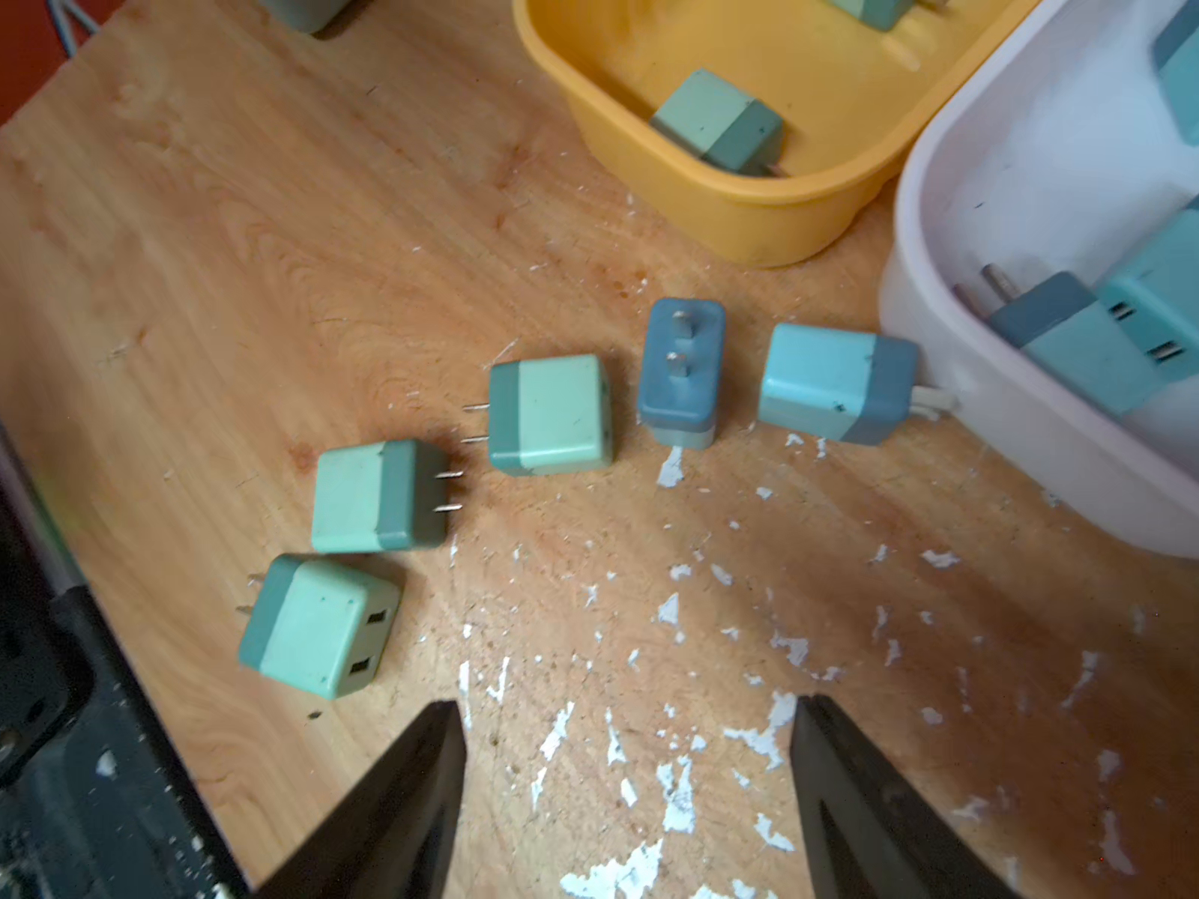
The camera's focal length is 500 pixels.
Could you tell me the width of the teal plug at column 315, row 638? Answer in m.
About 0.050 metres.
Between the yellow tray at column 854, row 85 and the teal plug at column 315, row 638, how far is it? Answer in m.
About 0.312 metres.
